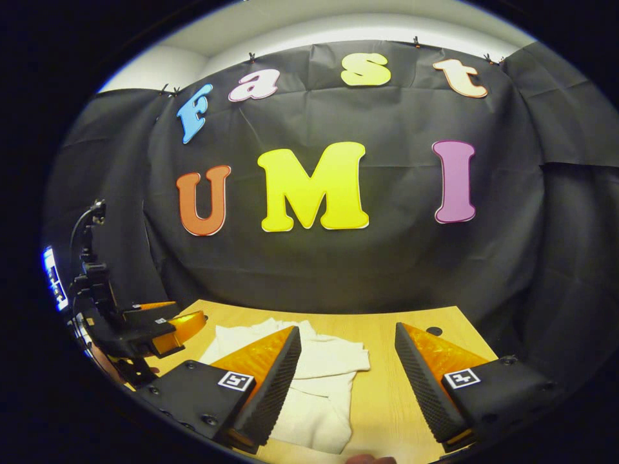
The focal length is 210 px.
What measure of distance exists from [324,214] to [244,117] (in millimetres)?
549

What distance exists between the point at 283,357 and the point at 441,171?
699mm

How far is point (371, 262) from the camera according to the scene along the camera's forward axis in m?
0.644

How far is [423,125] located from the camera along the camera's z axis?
21.14 inches

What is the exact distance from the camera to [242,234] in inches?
28.81

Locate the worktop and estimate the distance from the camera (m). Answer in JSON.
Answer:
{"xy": [380, 386], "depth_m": 0.328}

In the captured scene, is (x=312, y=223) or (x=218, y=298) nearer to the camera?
(x=312, y=223)

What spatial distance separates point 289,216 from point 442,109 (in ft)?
2.346

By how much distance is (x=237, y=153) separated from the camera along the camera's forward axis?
691mm

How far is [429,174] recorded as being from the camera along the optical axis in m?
0.556

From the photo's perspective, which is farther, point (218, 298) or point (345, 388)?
point (218, 298)

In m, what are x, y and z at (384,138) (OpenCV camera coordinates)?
(0.231, -0.352, 0.581)

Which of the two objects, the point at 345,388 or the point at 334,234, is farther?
the point at 334,234

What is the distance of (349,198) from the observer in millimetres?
628

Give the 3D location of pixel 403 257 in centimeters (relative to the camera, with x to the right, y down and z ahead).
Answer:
(30.7, 9.5, 61.8)

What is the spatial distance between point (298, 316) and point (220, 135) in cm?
85.4

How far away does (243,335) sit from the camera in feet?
1.861

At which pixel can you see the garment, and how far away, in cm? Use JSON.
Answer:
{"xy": [322, 380], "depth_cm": 36.9}

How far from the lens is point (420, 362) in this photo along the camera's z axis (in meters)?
0.076
